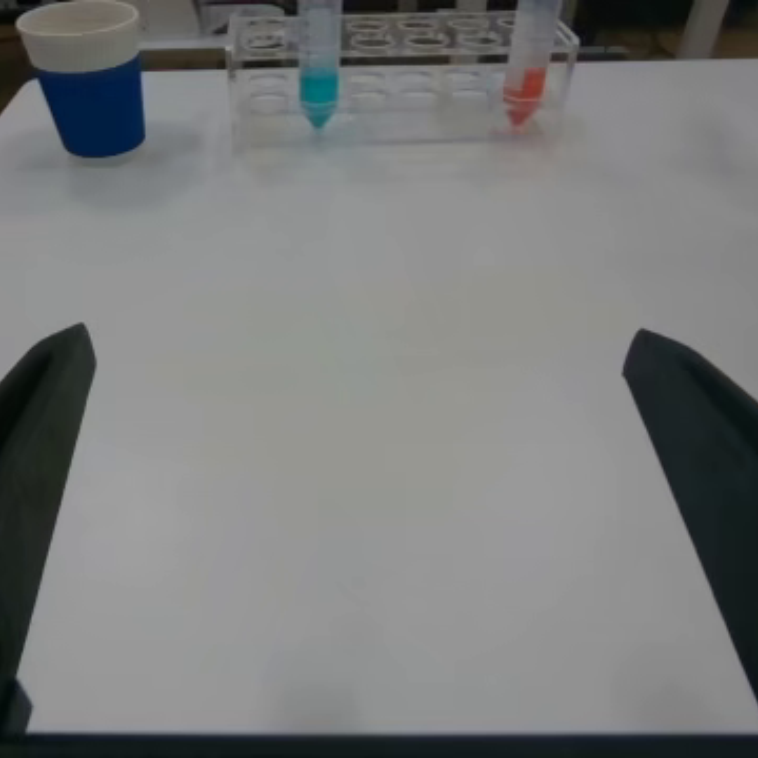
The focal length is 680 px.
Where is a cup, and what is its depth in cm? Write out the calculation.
Position in the image: (68, 60)
Endpoints: (40, 82), (139, 76)
Apparent size = sqrt((139 - 40)**2 + (82 - 76)**2) = 99 px
Physical size ~ 6.3 cm
Distance from the camera = focal length * physical size / apparent size = 680 * 6.3 / 99 = 43.3 cm
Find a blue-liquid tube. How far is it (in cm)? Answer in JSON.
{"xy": [321, 60], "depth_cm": 45.8}
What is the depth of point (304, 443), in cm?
29.3
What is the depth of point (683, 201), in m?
0.44
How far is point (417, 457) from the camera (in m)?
0.29
